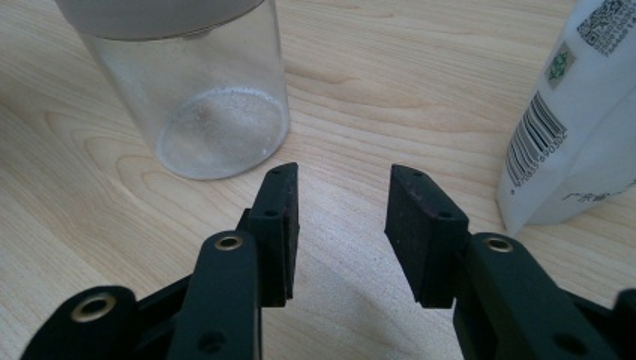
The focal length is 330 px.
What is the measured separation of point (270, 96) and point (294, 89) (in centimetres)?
6.4

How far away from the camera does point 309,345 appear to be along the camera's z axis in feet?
0.376

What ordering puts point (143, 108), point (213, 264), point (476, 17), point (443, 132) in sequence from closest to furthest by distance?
point (213, 264) < point (143, 108) < point (443, 132) < point (476, 17)

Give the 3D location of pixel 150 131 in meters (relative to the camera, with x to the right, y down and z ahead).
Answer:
(-0.072, -0.021, 0.141)

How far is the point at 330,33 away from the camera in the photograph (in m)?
0.254

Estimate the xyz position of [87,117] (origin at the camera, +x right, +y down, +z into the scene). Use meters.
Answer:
(-0.142, -0.038, 0.200)

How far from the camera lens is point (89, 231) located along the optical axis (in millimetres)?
148

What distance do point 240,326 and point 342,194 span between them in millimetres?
110

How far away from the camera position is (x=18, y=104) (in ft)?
0.695

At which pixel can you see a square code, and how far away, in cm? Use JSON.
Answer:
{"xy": [606, 24], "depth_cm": 9.9}

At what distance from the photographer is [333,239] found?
0.462ft

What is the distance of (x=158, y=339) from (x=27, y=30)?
349 millimetres

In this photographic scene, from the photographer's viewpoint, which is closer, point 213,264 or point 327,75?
point 213,264

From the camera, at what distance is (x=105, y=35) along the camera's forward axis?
10.4 centimetres

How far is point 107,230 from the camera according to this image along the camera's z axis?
148 millimetres

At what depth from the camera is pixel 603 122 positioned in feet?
0.322

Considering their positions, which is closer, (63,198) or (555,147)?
(555,147)

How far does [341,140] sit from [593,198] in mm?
111
